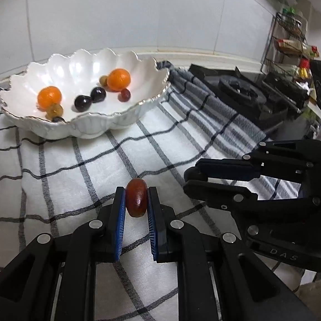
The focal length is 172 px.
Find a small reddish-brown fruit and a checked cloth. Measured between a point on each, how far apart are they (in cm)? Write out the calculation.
Small reddish-brown fruit: at (136, 200), depth ≈ 11.3 cm
Checked cloth: at (54, 176), depth ≈ 19.0 cm
Difference across the image ≈ 9.9 cm
Depth difference = 19.0 − 11.3 = 7.7 cm
Distance = √(difference across the image² + depth difference²) = √(9.9² + 7.7²) = 12.5 cm
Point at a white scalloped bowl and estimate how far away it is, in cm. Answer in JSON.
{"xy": [71, 70], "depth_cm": 33.7}
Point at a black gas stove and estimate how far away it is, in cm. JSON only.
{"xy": [246, 92], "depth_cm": 30.5}
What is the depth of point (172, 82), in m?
0.370
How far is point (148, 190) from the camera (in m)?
0.117
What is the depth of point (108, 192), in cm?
18.2
